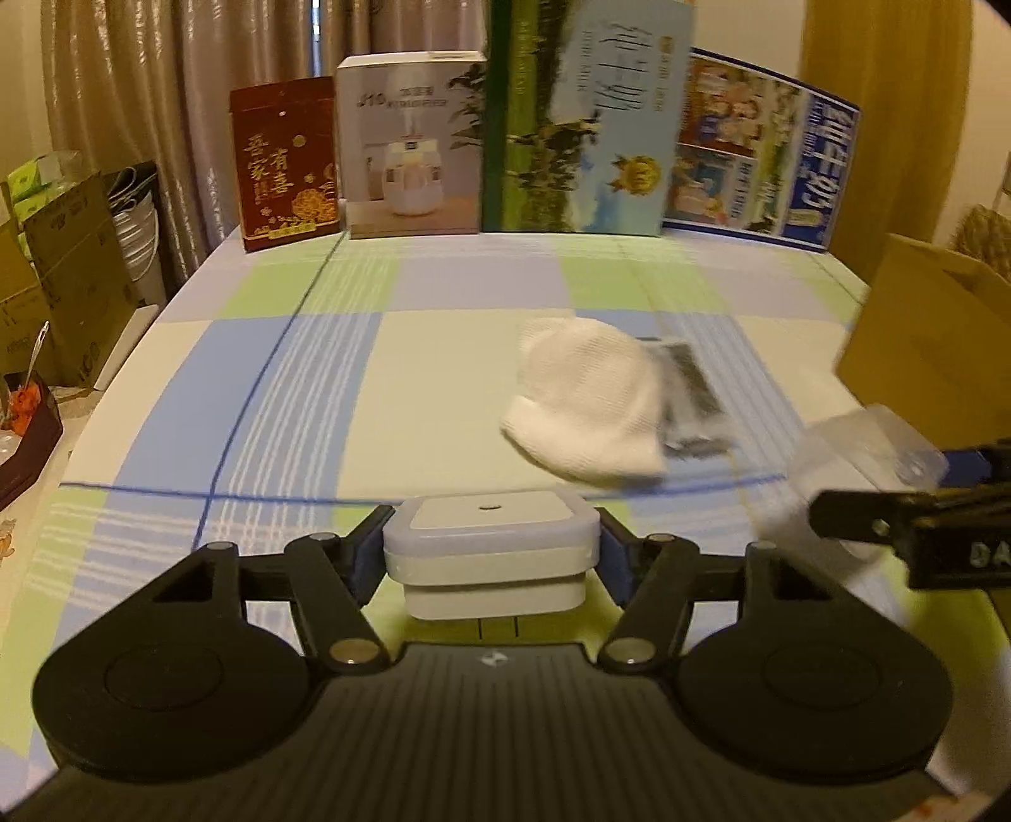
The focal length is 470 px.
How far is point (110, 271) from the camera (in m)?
0.84
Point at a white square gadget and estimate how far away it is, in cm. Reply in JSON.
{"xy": [491, 537], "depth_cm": 11.6}
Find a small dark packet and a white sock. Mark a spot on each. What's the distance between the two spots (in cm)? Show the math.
Small dark packet: pixel (696, 392), depth: about 25.6 cm
White sock: pixel (587, 404), depth: about 23.3 cm
Difference across the image: about 7.0 cm
Depth difference = 25.6 - 23.3 = 2.3 cm
Total distance = sqrt(difference across the image^2 + depth difference^2) = sqrt(7.0^2 + 2.3^2) = 7.4 cm
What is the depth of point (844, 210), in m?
0.58
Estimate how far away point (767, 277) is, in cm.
43.6
